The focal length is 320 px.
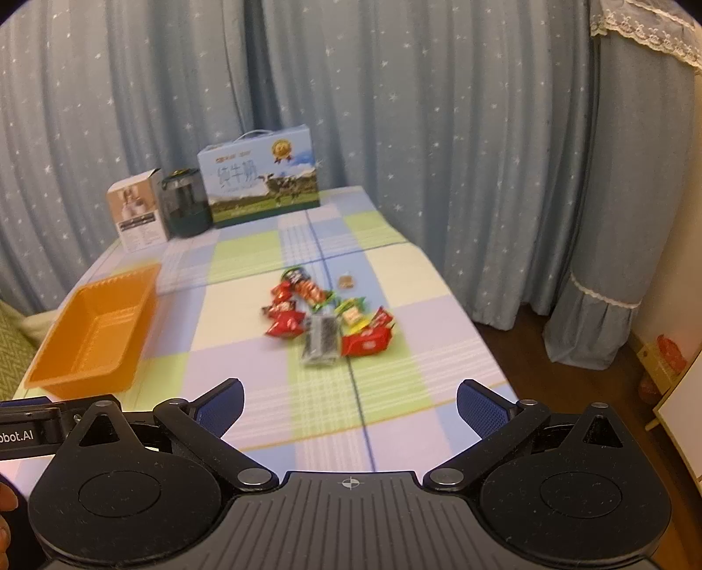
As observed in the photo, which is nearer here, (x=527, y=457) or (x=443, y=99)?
(x=527, y=457)

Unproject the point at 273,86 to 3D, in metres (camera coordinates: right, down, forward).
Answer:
(-0.216, -0.614, 0.766)

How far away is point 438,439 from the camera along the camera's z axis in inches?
11.83

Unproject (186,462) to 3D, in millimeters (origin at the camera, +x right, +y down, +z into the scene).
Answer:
(-34, 33, 56)

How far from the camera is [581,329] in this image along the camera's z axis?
3.722 feet

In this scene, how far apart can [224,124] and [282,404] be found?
0.779 metres

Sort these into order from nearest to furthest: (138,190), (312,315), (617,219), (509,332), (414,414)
(414,414), (312,315), (138,190), (617,219), (509,332)

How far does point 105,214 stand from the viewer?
2.855 ft

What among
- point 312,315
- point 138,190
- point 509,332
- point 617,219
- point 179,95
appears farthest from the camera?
point 509,332

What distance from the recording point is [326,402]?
35.2 centimetres

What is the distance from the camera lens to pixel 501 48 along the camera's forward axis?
2.547 feet

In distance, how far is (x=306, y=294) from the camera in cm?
49.2

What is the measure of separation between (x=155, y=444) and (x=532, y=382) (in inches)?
57.33

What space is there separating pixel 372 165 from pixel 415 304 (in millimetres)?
678

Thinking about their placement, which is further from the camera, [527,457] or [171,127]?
[171,127]

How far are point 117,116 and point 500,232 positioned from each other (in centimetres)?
143.2

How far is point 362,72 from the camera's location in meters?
0.792

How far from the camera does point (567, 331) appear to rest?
119.8 centimetres

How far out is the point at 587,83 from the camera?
778mm

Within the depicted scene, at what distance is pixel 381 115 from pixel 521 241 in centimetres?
72.6

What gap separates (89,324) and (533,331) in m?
1.715

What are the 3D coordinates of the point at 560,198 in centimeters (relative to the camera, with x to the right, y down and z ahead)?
(88.1, -43.9, 112.5)
